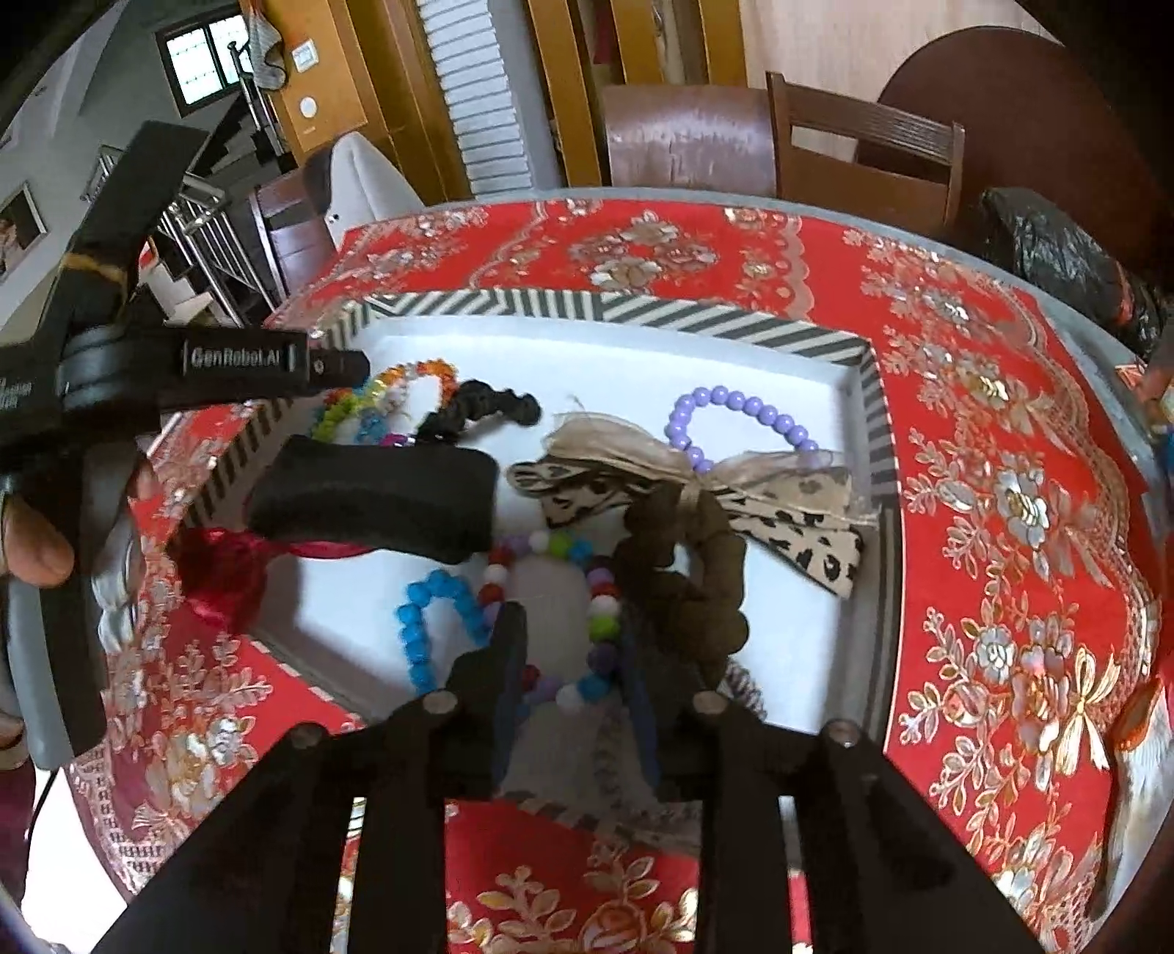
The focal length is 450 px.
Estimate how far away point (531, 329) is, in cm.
25.8
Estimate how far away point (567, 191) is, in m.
0.457
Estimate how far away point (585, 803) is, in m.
0.121
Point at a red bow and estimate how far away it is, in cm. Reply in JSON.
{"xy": [221, 564], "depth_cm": 14.9}
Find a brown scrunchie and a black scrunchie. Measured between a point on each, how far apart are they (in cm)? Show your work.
Brown scrunchie: pixel (698, 624), depth ≈ 12.4 cm
Black scrunchie: pixel (475, 402), depth ≈ 21.4 cm
Difference across the image ≈ 11.9 cm
Depth difference = 21.4 - 12.4 = 9.0 cm
Distance = sqrt(difference across the image^2 + depth difference^2) = sqrt(11.9^2 + 9.0^2) = 14.9 cm
